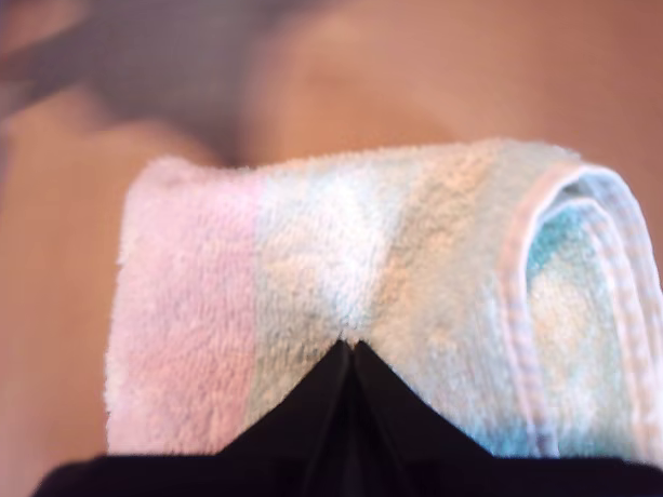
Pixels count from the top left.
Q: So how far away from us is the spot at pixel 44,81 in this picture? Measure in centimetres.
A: About 15.9 centimetres.
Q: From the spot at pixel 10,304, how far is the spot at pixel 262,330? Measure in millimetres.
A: About 74 millimetres.
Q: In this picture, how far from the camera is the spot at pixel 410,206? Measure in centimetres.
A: Looks like 13.6 centimetres.
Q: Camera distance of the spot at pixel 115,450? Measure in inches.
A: It's about 5.2 inches away.
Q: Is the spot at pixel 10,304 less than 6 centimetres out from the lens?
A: no
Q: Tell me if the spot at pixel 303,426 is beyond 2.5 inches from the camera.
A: yes
